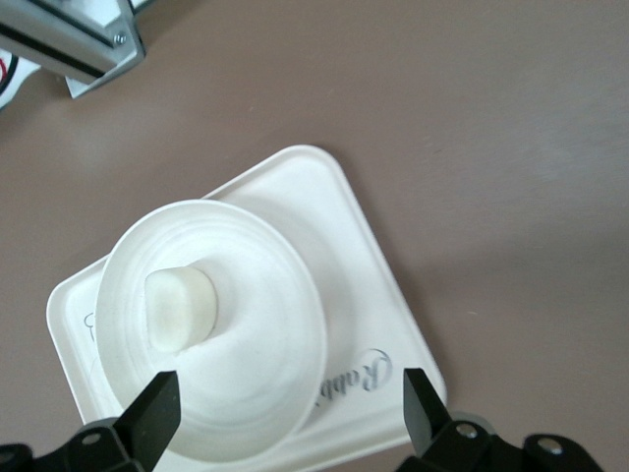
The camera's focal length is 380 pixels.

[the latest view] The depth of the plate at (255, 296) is 29.0 cm.
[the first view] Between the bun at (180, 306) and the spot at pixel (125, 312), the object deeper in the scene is the spot at pixel (125, 312).
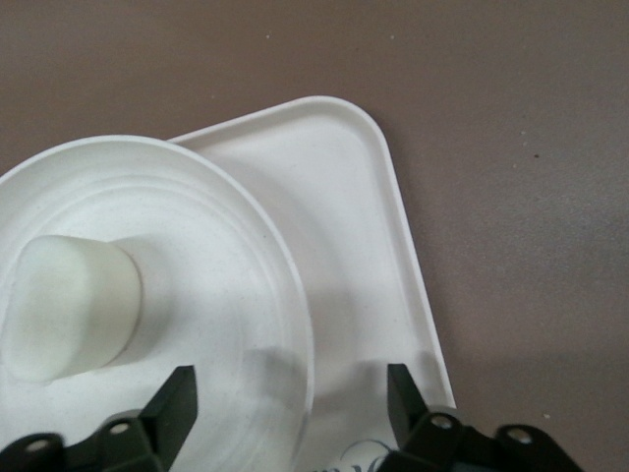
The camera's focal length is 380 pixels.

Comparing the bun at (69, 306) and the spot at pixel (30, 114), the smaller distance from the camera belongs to the bun at (69, 306).
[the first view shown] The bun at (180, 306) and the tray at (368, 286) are 13.1 cm apart.
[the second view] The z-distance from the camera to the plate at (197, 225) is 18.5 cm.
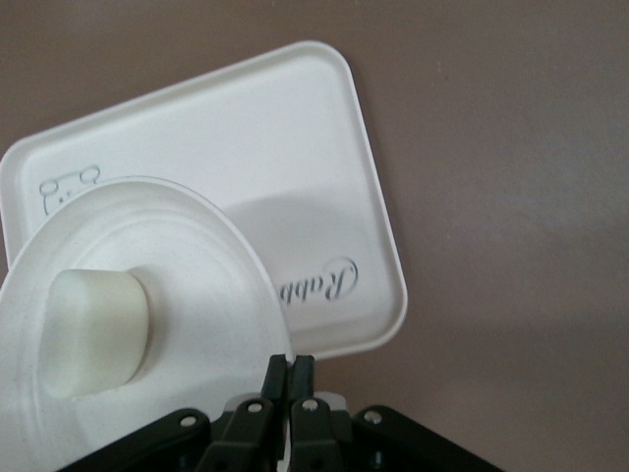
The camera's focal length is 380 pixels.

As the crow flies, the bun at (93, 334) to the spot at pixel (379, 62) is 24.5 cm.
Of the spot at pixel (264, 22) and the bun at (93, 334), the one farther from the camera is the spot at pixel (264, 22).
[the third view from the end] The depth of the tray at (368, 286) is 26.5 cm.
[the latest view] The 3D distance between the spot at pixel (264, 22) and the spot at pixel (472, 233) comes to 22.1 cm.
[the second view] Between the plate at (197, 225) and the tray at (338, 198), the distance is 7.0 cm.
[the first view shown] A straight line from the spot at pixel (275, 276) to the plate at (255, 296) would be 2.3 cm long.
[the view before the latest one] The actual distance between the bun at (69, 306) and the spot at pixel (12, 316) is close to 2.2 cm.
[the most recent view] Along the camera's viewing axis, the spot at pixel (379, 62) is 27.1 cm out.
